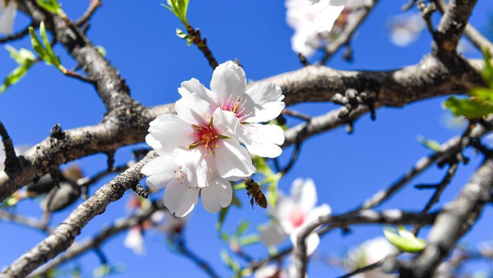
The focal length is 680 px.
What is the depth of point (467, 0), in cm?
30.0
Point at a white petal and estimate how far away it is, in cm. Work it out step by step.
Pixel: (261, 139)
Endpoints: (237, 131), (281, 144)
Size in the image = √((281 - 237)² + (144 - 131)²) = 46 px
True size ≈ 1.6 cm
Depth = focal length × true size / size in the image = 680 × 1.6 / 46 = 23.7 cm
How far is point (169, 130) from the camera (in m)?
0.229
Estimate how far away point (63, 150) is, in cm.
27.8
